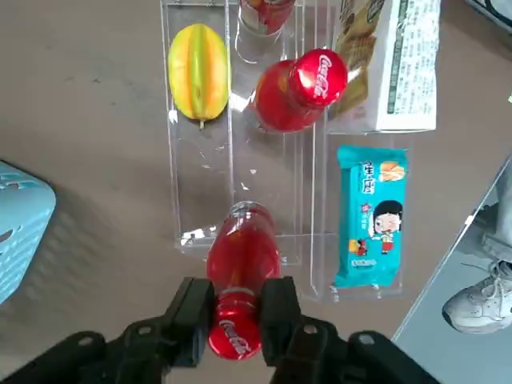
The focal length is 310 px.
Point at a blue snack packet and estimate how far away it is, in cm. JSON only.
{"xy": [368, 215], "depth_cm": 24.7}
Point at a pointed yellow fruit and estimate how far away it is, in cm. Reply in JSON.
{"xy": [198, 70], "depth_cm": 33.0}
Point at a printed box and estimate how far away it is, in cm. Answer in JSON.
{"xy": [392, 64], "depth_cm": 16.8}
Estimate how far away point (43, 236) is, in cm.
40.7
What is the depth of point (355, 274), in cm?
25.8
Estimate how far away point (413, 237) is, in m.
0.463
